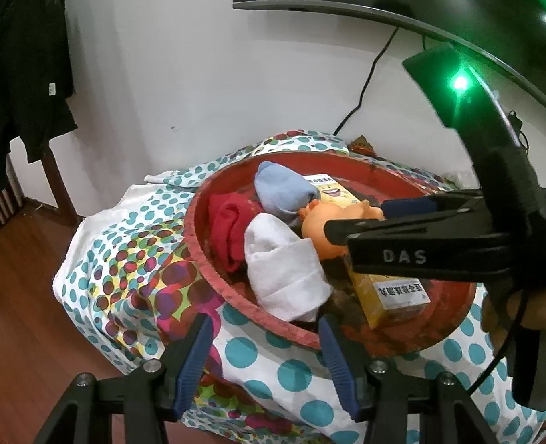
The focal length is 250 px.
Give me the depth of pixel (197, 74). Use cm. around 47.7 centimeters
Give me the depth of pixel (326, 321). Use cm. around 10.1 centimeters
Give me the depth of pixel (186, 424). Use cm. around 44.3 centimeters
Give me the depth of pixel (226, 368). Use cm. around 14.0 centimeters
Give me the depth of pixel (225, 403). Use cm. around 19.4 centimeters
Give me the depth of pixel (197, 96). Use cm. around 51.1 centimeters
